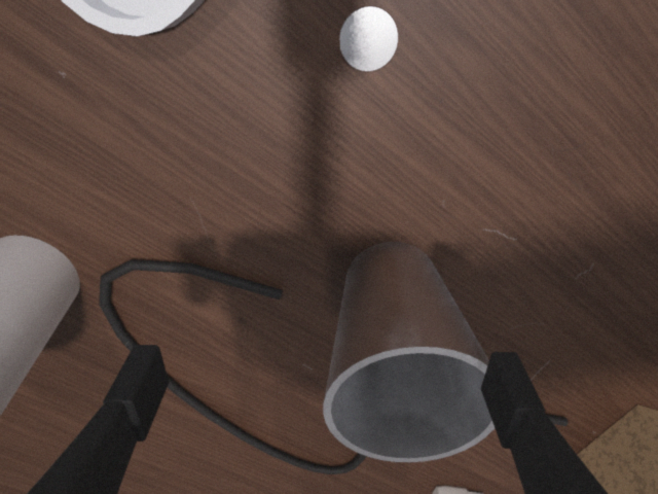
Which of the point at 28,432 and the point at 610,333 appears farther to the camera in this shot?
the point at 28,432

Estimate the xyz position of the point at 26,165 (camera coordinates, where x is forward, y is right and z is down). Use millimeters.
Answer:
(197, -141, -38)

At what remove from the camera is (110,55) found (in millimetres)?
170

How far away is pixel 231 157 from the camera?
193 mm

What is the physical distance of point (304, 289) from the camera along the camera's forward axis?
23.4 centimetres

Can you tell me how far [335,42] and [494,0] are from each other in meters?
0.061

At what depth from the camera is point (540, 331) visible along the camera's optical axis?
247 millimetres

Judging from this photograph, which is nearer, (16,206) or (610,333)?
(16,206)

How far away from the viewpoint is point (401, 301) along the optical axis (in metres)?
0.166

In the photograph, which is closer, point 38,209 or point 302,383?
point 38,209

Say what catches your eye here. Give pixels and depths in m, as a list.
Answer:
- coin (368, 38): 0.164 m
- cup (404, 387): 0.200 m
- box (626, 454): 0.277 m

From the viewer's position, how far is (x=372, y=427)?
18.3cm

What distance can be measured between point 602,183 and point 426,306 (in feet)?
0.359

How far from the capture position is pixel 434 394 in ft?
0.631

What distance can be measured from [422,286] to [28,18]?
7.43 inches

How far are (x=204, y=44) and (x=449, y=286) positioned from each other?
16.7 centimetres

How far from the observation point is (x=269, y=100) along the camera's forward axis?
17.9 centimetres

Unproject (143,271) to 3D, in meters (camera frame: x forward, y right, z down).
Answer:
(0.229, -0.101, 0.013)
